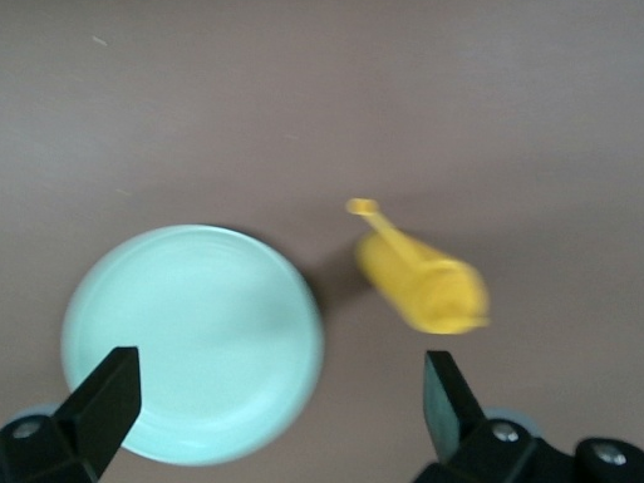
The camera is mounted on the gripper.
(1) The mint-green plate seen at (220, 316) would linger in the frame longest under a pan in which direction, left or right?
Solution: left
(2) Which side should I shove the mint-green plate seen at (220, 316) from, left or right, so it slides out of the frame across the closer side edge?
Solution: right
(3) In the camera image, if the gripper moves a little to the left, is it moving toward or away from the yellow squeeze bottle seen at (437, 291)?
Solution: away from
